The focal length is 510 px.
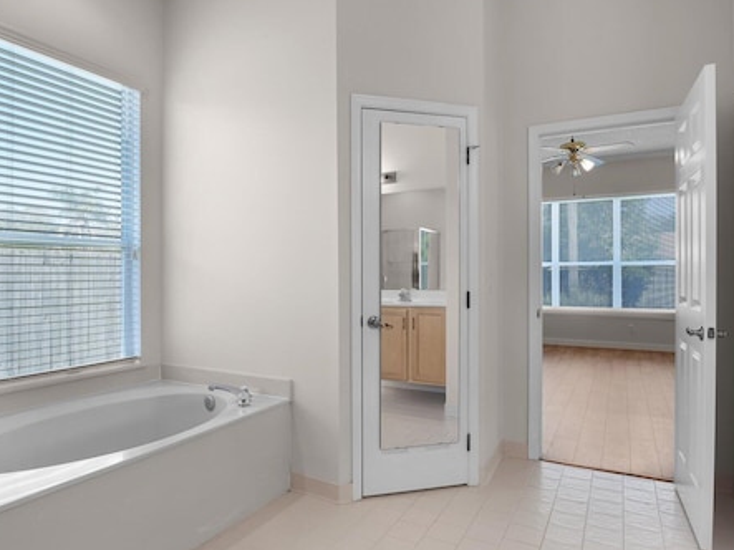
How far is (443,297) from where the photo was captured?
2.80 meters

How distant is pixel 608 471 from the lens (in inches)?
122

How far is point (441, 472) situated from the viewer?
278 centimetres

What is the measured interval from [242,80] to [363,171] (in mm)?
930

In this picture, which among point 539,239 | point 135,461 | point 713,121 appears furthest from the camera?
point 539,239

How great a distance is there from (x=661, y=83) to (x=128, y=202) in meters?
3.19

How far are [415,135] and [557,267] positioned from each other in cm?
612

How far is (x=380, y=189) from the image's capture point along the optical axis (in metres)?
2.67

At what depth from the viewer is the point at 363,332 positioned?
2644 mm

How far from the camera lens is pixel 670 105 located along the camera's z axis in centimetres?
296

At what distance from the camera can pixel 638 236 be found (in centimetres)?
765

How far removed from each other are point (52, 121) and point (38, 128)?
0.09 metres

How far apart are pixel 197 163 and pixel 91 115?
2.06ft

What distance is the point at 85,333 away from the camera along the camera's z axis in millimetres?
2738

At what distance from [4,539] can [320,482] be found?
1.50 metres

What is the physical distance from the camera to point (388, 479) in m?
2.68

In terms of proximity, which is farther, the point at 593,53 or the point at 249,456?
the point at 593,53

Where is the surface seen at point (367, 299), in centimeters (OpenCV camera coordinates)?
(-1, 13, 265)

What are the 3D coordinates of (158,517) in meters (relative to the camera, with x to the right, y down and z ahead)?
(-0.83, 0.96, 1.95)

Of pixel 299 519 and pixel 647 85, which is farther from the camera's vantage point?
pixel 647 85

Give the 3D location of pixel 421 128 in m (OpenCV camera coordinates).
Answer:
(0.29, -0.79, 2.75)

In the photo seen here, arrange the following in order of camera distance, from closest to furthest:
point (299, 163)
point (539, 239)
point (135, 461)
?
point (135, 461) → point (299, 163) → point (539, 239)
